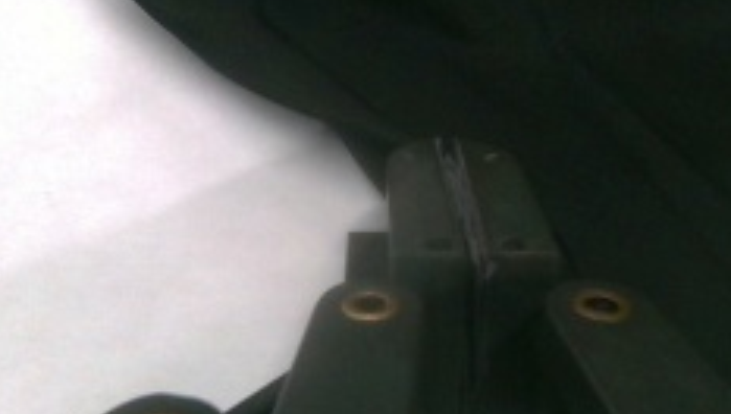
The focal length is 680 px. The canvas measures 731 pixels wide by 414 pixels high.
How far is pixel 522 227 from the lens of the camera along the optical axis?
0.08m

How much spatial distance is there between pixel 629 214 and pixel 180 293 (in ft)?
0.24

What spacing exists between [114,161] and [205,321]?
2.9cm

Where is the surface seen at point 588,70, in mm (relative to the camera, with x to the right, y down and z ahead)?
(40, -25, 120)

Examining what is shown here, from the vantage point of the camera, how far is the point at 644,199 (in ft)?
0.38

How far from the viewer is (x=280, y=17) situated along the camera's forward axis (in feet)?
0.32

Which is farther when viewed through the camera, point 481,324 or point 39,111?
point 39,111

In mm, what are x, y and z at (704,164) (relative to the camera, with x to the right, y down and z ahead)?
(62, -8, 123)

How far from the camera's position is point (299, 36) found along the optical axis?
0.10 metres

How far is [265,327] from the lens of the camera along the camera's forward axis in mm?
105

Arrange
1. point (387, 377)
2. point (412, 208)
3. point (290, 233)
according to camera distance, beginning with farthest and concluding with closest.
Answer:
point (290, 233) → point (412, 208) → point (387, 377)

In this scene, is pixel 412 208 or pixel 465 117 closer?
pixel 412 208

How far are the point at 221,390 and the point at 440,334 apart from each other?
1.57 inches

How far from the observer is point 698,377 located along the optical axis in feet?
0.20

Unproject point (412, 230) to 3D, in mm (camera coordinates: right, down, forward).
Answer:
(6, 3, 80)

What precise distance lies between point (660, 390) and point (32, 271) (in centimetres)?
8.4

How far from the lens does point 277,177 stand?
9.7 centimetres

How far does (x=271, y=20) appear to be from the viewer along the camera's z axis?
0.10m

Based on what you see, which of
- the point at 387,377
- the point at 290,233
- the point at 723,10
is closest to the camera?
the point at 387,377

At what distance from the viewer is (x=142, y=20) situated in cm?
9.8

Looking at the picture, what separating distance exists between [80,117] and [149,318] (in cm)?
3.3

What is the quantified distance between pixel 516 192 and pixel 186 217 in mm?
51

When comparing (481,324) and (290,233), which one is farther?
(290,233)
